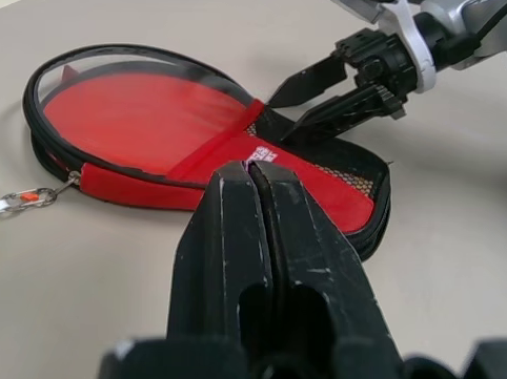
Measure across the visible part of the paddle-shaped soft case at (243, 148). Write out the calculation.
Actual span ~ 26.6 cm
Edge pixels: (24, 100), (388, 181)
Span in pixels = sqrt((388 - 24)**2 + (181 - 100)**2) = 373 px
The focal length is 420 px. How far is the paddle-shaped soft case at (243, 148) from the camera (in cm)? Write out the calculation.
Distance = focal length * actual span / span in pixels = 420 * 26.6 / 373 = 30.0 cm
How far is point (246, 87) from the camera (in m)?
0.408
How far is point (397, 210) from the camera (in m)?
0.291
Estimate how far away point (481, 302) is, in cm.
23.7
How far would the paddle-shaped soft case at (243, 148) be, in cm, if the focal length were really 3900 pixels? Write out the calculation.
Distance = focal length * actual span / span in pixels = 3900 * 26.6 / 373 = 278.1 cm
